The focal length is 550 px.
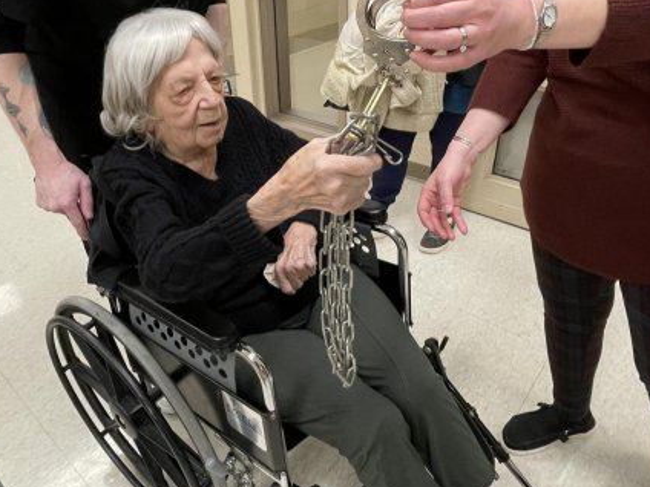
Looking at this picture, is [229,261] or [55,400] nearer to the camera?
[229,261]

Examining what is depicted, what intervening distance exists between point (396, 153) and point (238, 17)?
250 centimetres

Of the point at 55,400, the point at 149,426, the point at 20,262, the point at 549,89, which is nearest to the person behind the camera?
the point at 549,89

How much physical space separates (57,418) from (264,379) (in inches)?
39.8

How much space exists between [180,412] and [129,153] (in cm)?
47

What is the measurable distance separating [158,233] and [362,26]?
48 cm

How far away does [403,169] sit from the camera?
7.26 ft

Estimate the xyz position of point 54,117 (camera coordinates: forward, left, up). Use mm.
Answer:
(1102, 568, 264)

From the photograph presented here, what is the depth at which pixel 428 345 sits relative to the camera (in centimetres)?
121

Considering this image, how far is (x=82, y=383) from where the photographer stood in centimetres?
126

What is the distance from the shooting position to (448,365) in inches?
66.9

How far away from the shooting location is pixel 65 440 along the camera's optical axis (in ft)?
4.73

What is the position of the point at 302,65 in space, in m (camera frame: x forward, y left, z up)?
(4.36, 0.19, 1.41)

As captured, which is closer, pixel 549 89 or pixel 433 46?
pixel 433 46

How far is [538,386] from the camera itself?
1621mm

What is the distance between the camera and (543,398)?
62.5 inches

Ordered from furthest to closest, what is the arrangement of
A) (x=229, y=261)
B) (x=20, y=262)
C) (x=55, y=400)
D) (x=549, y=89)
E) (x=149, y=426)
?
1. (x=20, y=262)
2. (x=55, y=400)
3. (x=149, y=426)
4. (x=549, y=89)
5. (x=229, y=261)

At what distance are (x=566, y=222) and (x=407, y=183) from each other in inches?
70.6

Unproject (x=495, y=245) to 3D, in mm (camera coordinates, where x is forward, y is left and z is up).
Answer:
(2246, -664, -11)

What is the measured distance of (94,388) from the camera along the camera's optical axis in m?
1.27

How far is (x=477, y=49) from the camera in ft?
1.55

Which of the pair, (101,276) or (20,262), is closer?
(101,276)

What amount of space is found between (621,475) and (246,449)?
0.96 metres
